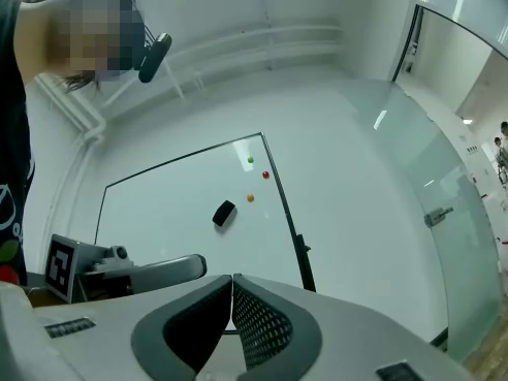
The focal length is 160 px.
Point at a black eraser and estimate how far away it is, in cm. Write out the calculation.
Pixel: (227, 207)
Endpoints: (215, 223), (230, 202)
Apparent size = √((230 − 215)² + (223 − 202)²) = 26 px
Real size ≈ 10.0 cm
Depth = focal length × real size / apparent size = 160 × 10.0 / 26 = 61.5 cm
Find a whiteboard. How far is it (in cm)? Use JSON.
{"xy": [158, 213], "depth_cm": 71.1}
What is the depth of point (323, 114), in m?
1.221
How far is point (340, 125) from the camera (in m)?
1.133
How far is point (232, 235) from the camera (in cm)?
58.6
